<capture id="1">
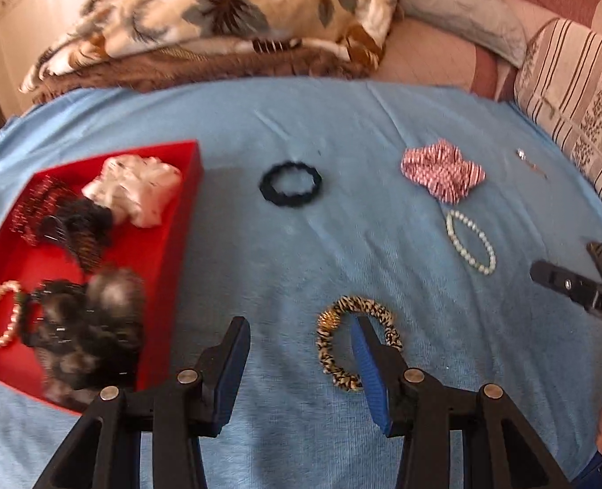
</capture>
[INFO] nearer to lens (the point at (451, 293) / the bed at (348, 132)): the point at (451, 293)
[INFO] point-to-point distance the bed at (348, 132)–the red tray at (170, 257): 24.8 centimetres
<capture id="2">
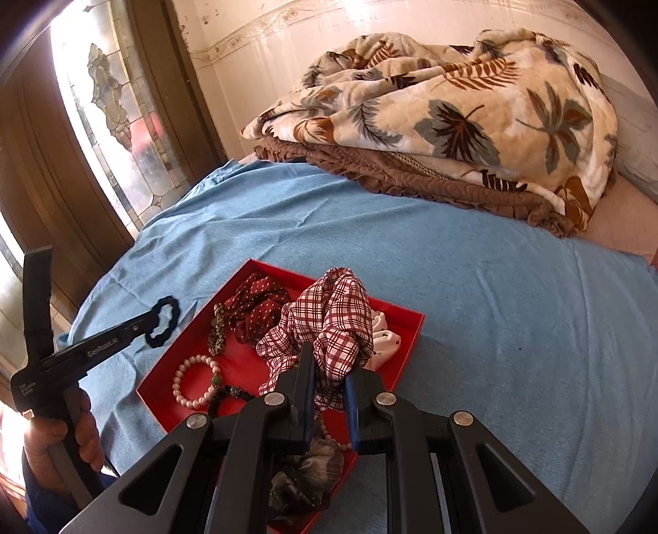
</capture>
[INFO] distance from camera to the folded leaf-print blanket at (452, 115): 29.0 centimetres
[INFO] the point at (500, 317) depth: 23.9 centimetres
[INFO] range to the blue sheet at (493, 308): 25.0 centimetres
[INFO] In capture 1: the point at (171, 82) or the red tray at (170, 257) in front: the red tray at (170, 257)
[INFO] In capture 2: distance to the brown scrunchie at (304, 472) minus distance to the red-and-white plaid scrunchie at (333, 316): 2.3 centimetres
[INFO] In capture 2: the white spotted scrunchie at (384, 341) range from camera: 22.6 centimetres
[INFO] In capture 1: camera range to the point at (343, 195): 24.4 centimetres
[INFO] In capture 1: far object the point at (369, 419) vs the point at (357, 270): the point at (357, 270)
